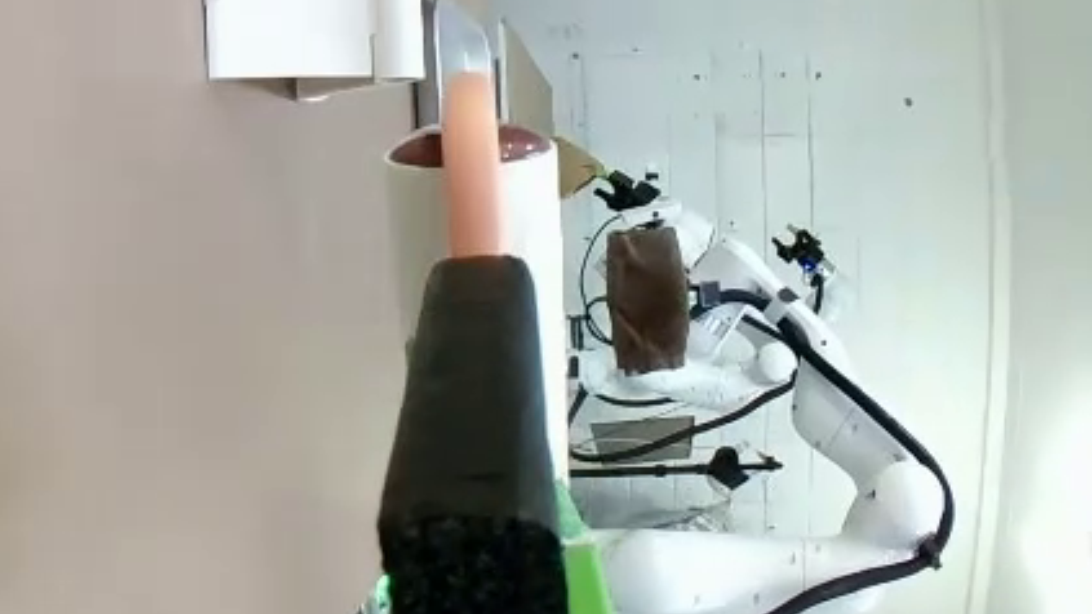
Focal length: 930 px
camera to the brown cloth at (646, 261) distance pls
0.991 metres.
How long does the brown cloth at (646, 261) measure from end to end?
0.155 metres.
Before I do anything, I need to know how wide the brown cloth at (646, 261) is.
0.082 metres.
